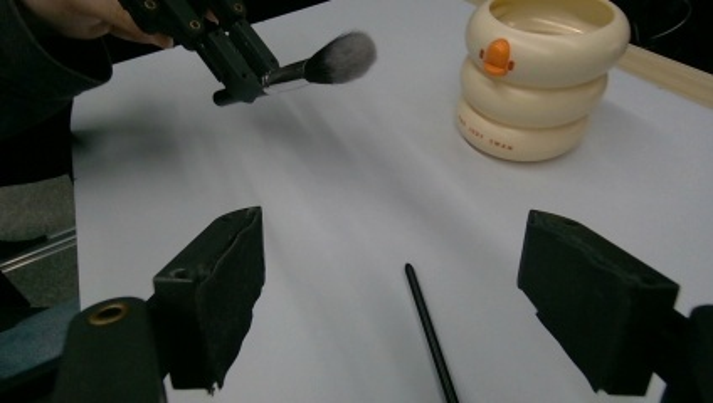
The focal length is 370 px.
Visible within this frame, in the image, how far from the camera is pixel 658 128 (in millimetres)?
300

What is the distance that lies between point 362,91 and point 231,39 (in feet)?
0.572

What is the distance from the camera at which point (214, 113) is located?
37.4 centimetres

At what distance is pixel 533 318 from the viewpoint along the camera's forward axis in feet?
0.678

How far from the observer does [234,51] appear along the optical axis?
0.210 m

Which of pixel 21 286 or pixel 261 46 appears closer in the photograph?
pixel 261 46

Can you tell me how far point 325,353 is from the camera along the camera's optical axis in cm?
20.5

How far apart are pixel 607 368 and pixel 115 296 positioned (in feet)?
0.906

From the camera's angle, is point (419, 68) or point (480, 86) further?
point (419, 68)

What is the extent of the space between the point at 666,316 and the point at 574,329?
0.018 m

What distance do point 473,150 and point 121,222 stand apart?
0.288m

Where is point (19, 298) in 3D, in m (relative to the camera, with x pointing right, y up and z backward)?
(-0.421, -0.121, -0.454)

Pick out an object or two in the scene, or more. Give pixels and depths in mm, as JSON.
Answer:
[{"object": "thin black stick", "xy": [429, 331], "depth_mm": 203}]

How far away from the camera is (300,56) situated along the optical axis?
0.434 meters

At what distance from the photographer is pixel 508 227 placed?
249mm

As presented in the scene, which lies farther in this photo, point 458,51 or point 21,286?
point 21,286

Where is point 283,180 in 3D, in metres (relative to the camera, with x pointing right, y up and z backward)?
(-0.060, 0.017, -0.301)

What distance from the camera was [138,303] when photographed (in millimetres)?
64
